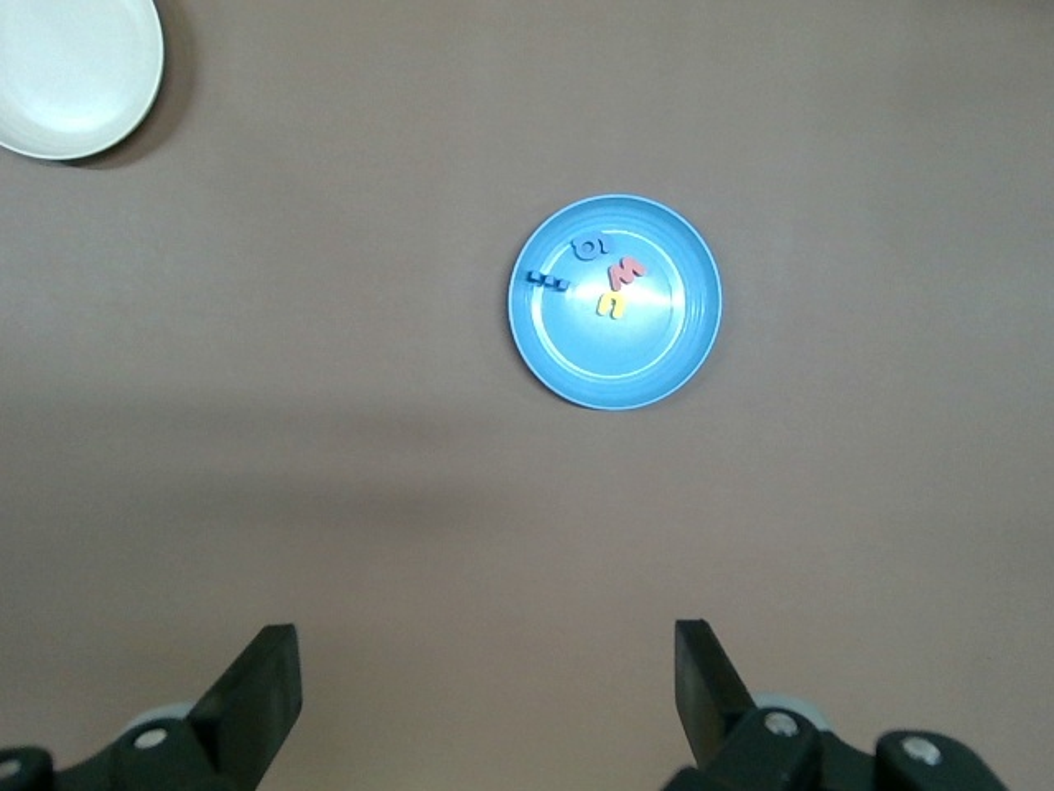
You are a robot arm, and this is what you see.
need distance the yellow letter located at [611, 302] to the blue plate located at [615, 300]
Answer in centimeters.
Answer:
0.3 centimetres.
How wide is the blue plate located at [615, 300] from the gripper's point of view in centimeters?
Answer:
19.5 centimetres.
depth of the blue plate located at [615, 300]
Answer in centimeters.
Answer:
60.4 centimetres.
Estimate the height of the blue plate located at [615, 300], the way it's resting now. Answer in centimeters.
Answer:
1.8 centimetres.
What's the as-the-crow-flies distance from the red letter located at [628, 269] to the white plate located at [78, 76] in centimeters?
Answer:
53.0 centimetres.
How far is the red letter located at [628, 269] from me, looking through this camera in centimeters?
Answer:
60.1 centimetres.
